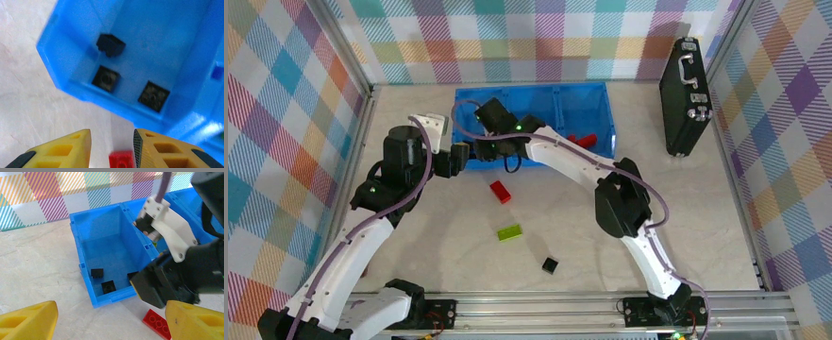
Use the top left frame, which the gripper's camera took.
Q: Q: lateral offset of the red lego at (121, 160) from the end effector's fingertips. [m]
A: 0.014 m right
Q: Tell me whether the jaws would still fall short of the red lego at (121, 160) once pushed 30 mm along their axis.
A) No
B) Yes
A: B)
